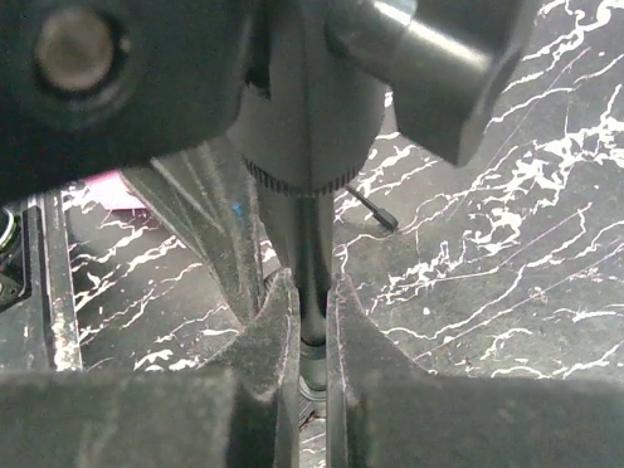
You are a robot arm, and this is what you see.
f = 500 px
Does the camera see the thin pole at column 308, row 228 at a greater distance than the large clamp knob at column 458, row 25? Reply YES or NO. YES
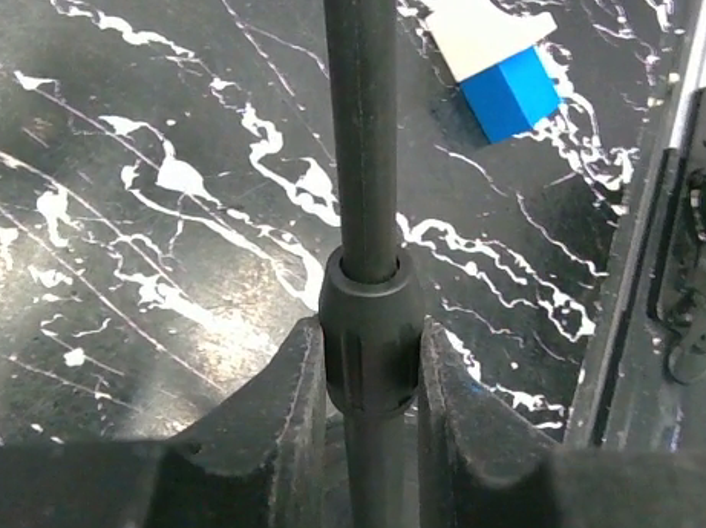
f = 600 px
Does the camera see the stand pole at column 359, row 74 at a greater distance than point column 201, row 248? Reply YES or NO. NO
